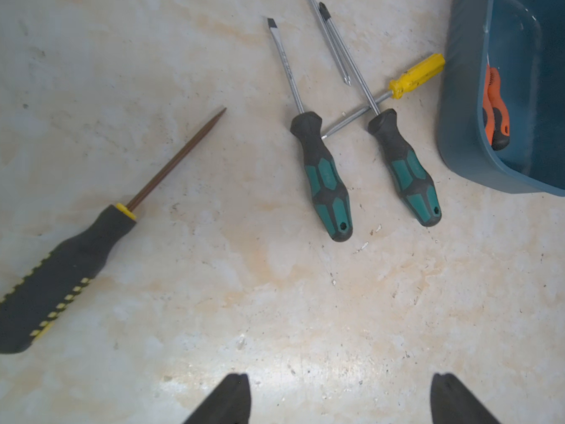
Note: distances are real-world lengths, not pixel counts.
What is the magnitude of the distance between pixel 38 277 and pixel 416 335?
0.287m

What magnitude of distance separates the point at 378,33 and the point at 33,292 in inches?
12.64

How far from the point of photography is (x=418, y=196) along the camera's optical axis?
0.769 ft

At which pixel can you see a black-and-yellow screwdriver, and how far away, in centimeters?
(51, 277), 18.5 centimeters

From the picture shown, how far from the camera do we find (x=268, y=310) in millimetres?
230

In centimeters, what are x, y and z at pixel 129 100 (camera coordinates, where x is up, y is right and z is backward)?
(7.2, -10.3, -22.0)

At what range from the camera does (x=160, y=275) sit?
0.217 meters

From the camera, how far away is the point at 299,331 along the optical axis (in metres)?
0.233

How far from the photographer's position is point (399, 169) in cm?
23.9

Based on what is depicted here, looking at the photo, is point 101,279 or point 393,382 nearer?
point 101,279

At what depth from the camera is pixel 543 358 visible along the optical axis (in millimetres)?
290

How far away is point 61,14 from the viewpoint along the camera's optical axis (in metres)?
0.216

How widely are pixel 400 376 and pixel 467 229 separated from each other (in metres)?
0.161

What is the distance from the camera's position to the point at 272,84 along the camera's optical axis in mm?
242

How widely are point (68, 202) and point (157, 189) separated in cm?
5.1

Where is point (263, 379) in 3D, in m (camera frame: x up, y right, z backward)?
(-0.125, -0.013, -0.226)

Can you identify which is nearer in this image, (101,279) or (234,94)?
(101,279)

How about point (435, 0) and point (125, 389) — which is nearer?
point (125, 389)
